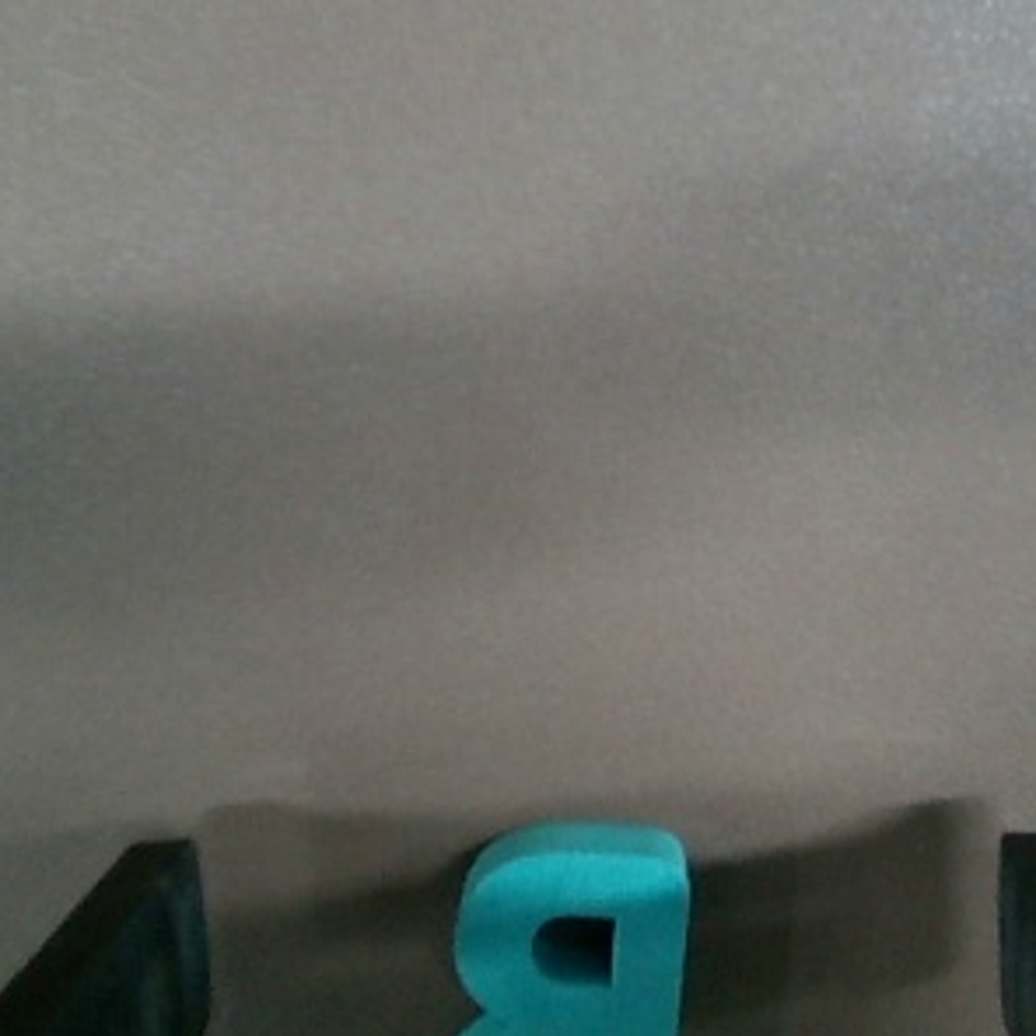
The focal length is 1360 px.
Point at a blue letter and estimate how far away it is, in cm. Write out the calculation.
Pixel: (572, 908)
Opposite edges: (460, 973), (679, 992)
Size in the image = √((679 - 460)² + (992 - 973)²) = 220 px
True size ≈ 2.4 cm
Distance = focal length · true size / size in the image = 1360 · 2.4 / 220 = 14.8 cm
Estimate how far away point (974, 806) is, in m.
0.155
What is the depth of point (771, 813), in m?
0.154
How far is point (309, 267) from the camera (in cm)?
14.6
